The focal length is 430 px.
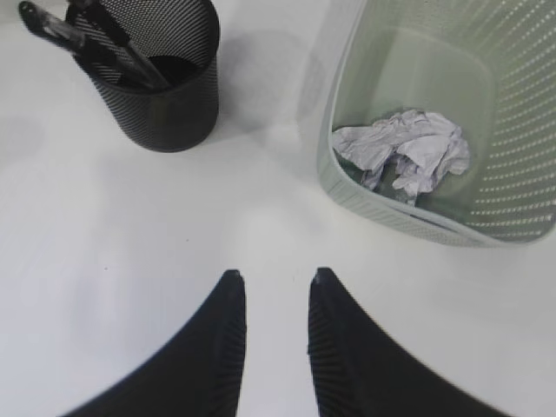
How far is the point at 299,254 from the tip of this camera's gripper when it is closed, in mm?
198

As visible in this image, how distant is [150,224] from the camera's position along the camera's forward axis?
31.0 cm

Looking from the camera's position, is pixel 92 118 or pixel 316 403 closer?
pixel 316 403

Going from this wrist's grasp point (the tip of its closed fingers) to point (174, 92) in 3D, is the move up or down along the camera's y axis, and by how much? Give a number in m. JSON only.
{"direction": "up", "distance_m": 0.080}

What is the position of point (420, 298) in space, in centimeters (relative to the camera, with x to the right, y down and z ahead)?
(10.5, 7.9, 32.0)

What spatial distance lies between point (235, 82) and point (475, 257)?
0.768 ft

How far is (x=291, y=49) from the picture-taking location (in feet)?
1.178

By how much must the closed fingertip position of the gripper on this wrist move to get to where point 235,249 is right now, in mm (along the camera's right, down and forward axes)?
(-31, 17, 192)

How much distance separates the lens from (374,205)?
251 mm

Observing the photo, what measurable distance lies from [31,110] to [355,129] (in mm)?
245

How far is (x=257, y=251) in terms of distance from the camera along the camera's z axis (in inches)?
12.39

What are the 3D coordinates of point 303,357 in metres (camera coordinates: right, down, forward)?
(0.017, 0.116, 0.301)

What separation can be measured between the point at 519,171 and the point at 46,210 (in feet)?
1.102

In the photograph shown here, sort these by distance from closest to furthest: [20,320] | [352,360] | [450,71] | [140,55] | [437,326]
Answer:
[352,360], [140,55], [20,320], [437,326], [450,71]

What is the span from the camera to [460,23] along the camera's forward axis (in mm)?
355

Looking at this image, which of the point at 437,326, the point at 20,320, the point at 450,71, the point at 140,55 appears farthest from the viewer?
the point at 450,71

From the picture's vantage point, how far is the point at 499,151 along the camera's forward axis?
33.6 centimetres

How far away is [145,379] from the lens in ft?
0.227

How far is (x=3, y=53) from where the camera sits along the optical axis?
32.9 cm

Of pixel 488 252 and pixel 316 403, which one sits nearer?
pixel 316 403

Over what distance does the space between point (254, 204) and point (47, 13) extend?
17.8 cm

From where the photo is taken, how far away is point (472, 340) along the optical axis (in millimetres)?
317

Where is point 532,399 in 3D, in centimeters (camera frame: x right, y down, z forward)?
(18.3, 15.1, 31.1)

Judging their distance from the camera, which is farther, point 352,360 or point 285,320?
point 285,320

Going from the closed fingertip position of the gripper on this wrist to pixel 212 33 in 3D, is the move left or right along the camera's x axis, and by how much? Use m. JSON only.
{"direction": "left", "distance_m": 0.037}

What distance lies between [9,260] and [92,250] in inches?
2.11

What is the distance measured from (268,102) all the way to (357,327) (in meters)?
0.279
